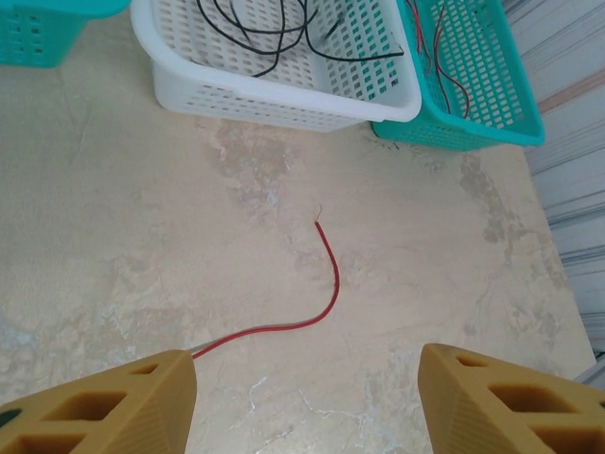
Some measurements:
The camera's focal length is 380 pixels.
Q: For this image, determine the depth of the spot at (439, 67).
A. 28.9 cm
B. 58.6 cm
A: B.
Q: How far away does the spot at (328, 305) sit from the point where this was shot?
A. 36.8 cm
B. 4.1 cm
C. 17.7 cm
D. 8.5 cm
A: A.
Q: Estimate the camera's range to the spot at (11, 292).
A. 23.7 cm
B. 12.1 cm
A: A.
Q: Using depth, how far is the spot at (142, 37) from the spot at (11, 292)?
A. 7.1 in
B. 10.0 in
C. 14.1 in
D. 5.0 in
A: A.
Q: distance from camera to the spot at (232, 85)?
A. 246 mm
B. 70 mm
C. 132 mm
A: A.
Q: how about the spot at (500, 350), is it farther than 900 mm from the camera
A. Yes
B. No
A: B.
